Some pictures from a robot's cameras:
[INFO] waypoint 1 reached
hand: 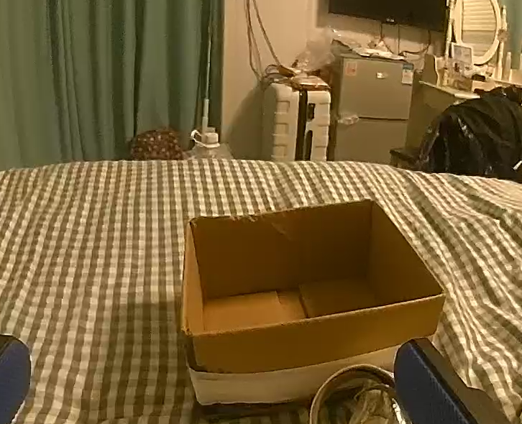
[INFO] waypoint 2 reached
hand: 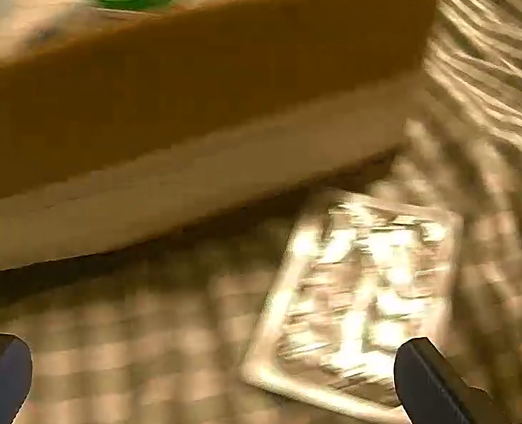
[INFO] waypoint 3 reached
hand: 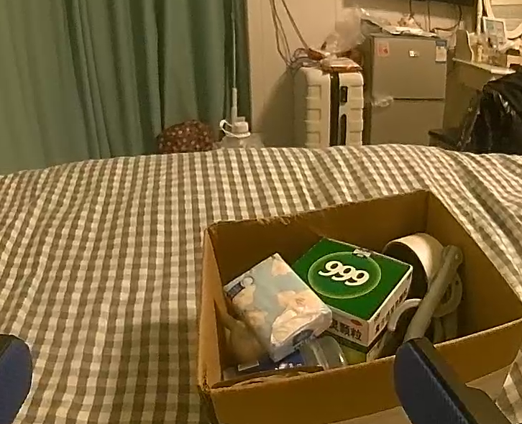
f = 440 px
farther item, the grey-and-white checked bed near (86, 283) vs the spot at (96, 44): the spot at (96, 44)
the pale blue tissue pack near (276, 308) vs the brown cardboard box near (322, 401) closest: the brown cardboard box
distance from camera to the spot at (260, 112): 2.3m
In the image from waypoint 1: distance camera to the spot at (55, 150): 2.2m
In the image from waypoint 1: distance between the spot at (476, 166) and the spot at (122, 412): 1.4m
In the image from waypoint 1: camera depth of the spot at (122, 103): 2.4m
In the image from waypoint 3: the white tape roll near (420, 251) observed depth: 0.4m
